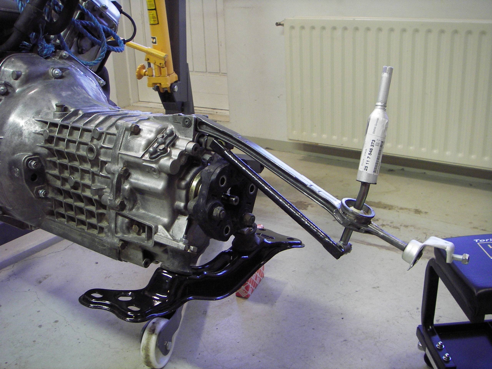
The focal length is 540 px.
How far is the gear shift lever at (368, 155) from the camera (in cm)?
70.5
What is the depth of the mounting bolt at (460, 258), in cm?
69.5
